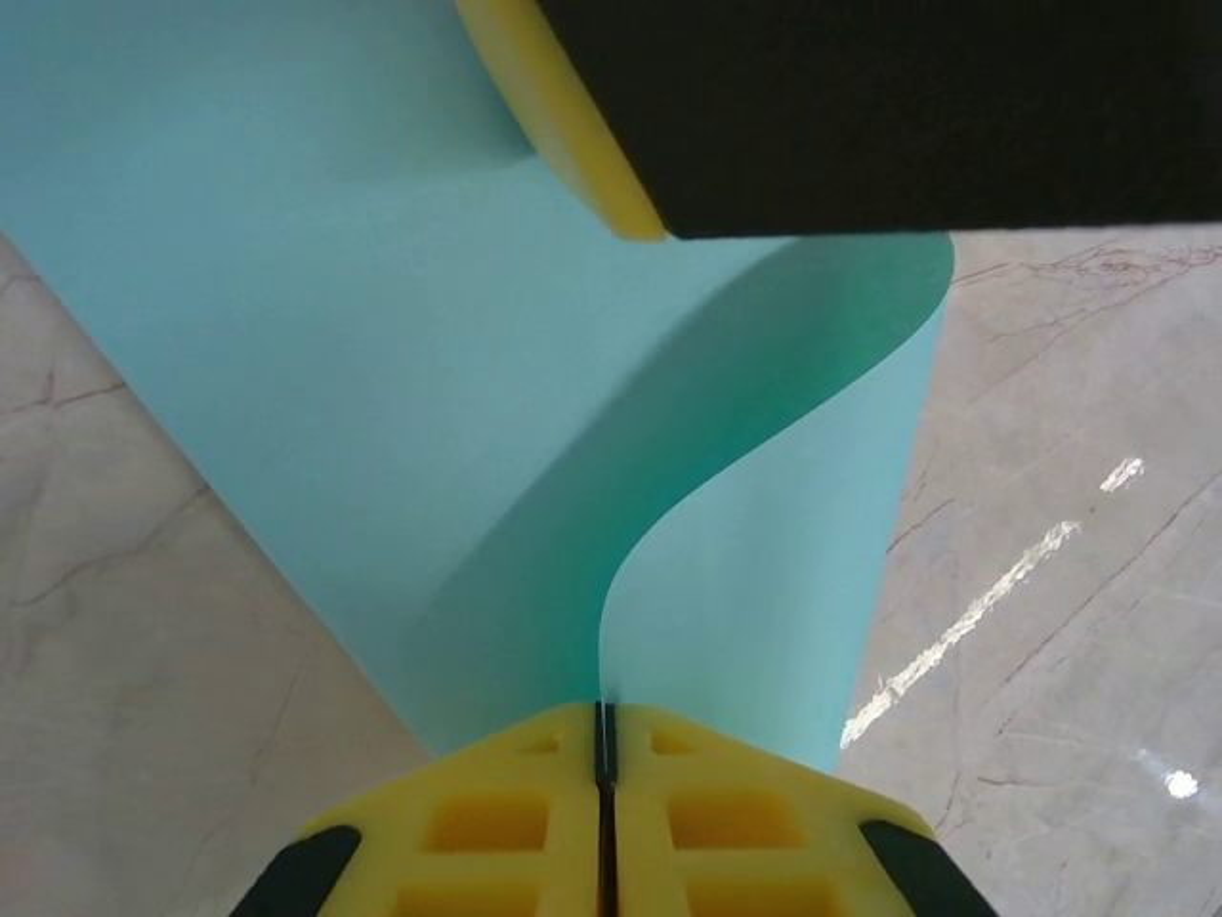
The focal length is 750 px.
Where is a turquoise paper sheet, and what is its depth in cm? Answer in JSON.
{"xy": [468, 405], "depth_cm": 9.2}
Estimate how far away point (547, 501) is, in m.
0.098
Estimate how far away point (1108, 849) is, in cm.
15.0
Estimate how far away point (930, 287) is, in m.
0.114
